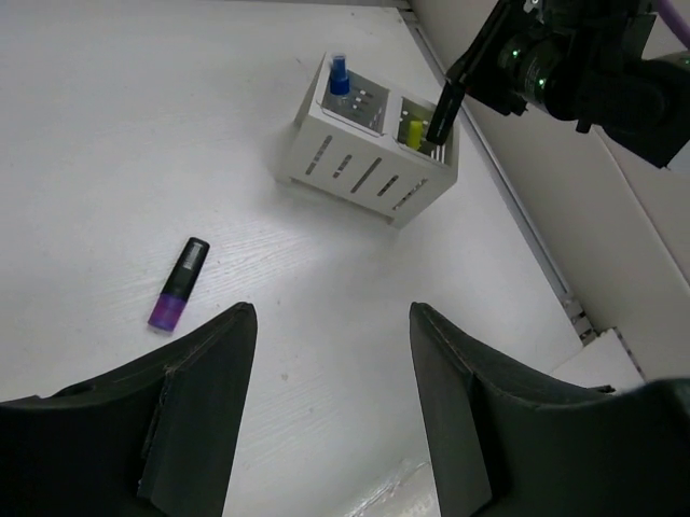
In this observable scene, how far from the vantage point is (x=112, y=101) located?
0.490 meters

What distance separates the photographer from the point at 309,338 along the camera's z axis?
1.588 ft

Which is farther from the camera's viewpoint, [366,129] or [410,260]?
[410,260]

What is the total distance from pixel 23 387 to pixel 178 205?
8.95 inches

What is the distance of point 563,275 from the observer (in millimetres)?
726

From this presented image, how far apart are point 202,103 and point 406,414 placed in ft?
1.521

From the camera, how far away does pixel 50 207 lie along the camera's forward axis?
1.385 ft

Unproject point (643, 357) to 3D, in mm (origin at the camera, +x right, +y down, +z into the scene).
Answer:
(476, 149, 673)

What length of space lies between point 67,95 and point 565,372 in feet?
2.440

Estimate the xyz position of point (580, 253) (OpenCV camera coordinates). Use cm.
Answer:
(39.2, -1.8, 70.6)

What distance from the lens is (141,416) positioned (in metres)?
0.068

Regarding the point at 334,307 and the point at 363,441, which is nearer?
the point at 363,441

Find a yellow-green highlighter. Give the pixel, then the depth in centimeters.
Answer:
(411, 130), 51.8 centimeters

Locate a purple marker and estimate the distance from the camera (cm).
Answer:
[179, 282], 43.3 cm

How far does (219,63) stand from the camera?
57.2 cm

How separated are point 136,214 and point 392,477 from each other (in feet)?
1.322

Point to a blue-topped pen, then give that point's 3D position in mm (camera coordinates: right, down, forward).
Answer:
[340, 75], at (-9, -212, 472)

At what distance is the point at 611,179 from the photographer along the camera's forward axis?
63.2cm

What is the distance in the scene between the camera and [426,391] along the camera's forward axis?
118mm

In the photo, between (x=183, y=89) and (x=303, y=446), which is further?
(x=183, y=89)
